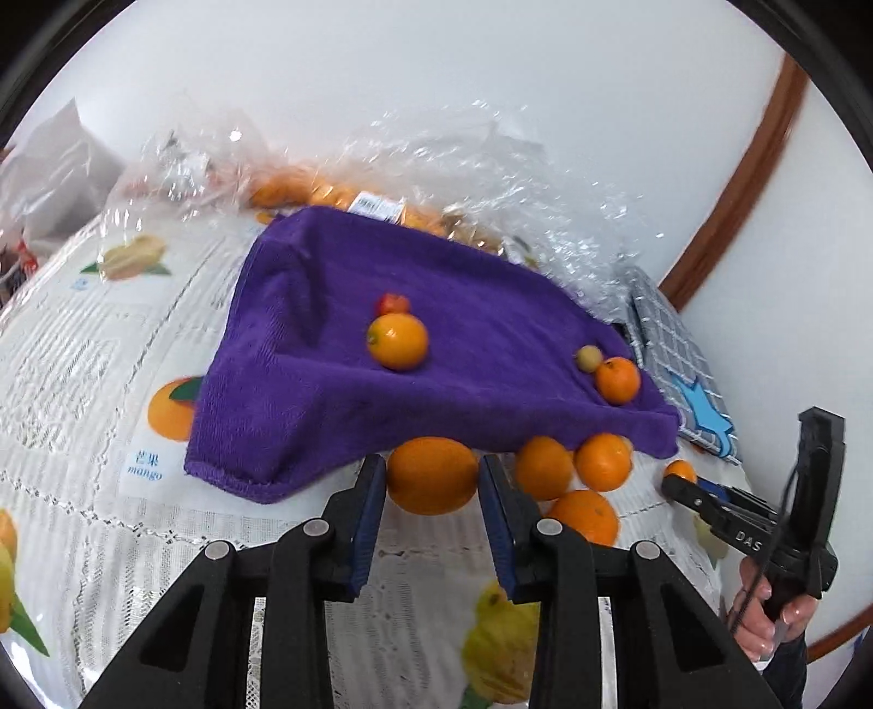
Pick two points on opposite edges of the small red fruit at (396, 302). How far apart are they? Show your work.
True size ≈ 2.2 cm
Edges: (376, 306), (409, 301)
Size in pixels = √((409 - 376)² + (306 - 301)²) = 33 px
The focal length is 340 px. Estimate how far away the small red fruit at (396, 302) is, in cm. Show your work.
Distance = focal length · true size / size in pixels = 340 · 2.2 / 33 = 22.7 cm
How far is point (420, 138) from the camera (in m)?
0.346
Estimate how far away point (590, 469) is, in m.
0.188
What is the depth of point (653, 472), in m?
0.238
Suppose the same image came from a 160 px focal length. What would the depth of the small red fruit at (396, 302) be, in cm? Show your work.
Distance = focal length · true size / size in pixels = 160 · 2.2 / 33 = 10.7 cm
